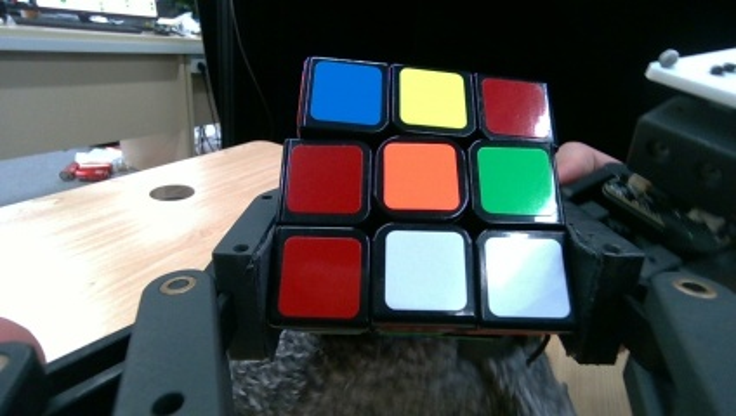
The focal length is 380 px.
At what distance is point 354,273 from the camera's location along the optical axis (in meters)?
0.080

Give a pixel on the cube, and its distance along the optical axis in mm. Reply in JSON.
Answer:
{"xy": [426, 203], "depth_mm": 84}

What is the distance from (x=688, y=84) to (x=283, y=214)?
15.4cm

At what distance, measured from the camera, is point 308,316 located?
0.252ft

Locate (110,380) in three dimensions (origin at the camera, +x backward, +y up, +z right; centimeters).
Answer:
(-6.1, -2.8, -4.2)

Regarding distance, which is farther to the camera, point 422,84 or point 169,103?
point 169,103

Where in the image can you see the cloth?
[408, 371]

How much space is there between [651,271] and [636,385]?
0.093 m

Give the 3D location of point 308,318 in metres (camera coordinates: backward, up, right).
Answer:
(-0.077, -0.022, -0.012)

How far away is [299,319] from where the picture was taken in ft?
0.252

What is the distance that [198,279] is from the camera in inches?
2.83

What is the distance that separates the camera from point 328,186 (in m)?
0.085

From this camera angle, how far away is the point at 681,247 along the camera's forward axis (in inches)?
5.74

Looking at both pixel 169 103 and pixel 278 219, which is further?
pixel 169 103

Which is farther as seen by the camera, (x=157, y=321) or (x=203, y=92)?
(x=203, y=92)

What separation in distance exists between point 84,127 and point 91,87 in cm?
15.6

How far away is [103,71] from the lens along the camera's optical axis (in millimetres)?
1446

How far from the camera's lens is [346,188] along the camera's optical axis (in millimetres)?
85

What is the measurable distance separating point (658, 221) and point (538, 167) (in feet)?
0.338
